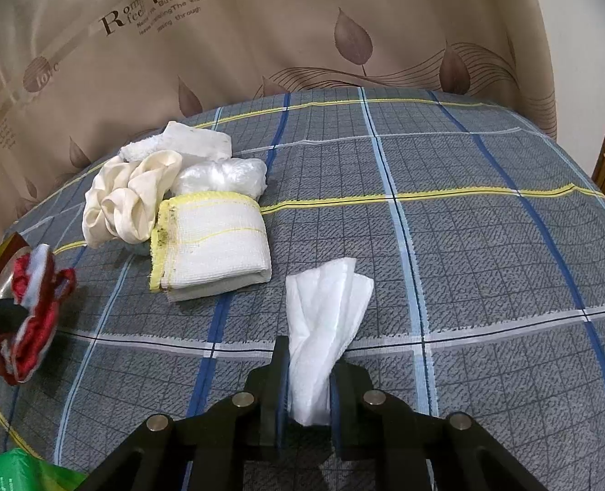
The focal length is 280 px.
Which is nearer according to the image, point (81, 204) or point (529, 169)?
point (529, 169)

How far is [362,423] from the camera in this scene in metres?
0.067

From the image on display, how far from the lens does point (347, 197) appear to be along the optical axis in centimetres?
19.9

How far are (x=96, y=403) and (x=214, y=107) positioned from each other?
423 mm

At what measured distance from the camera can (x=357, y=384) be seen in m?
0.083

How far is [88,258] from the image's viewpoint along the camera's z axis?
0.746 feet

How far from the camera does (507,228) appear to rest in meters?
0.146

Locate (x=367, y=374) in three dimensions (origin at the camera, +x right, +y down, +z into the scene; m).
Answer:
(0.023, 0.044, 0.088)

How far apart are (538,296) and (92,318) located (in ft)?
0.966

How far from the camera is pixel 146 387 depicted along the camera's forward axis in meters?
0.119

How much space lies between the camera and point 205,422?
0.207 ft

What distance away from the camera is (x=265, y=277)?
0.153 m

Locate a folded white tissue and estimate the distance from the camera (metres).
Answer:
(328,301), 0.108 metres

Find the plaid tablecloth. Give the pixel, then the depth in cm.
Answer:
(492, 260), 13.3 cm

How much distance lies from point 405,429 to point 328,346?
0.044 meters

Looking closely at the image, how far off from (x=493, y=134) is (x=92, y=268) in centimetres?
42.5

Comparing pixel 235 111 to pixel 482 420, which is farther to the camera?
pixel 235 111

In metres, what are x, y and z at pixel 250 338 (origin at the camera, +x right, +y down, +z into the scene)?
(-0.026, 0.045, 0.132)
